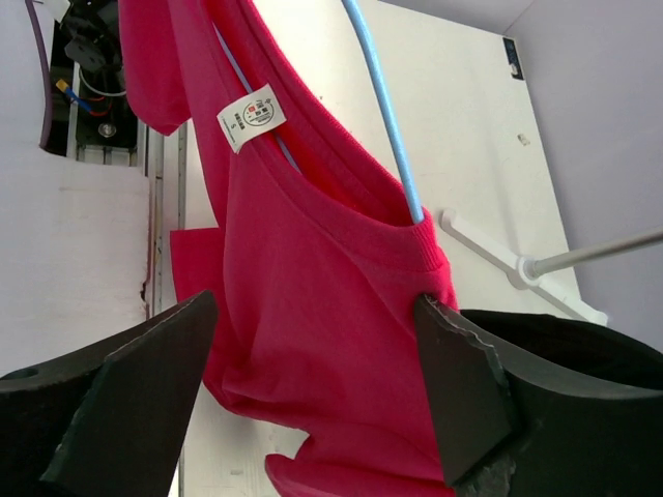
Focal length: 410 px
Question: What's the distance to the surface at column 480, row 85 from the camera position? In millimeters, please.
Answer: 825 mm

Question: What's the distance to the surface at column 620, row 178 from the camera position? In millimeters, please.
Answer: 711 mm

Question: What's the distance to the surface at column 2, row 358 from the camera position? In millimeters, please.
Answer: 419 mm

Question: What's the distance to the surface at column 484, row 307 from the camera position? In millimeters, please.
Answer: 668 mm

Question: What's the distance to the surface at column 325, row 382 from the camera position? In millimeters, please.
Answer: 252 mm

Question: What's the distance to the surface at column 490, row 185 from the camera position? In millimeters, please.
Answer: 752 mm

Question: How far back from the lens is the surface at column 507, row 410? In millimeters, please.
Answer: 69 mm

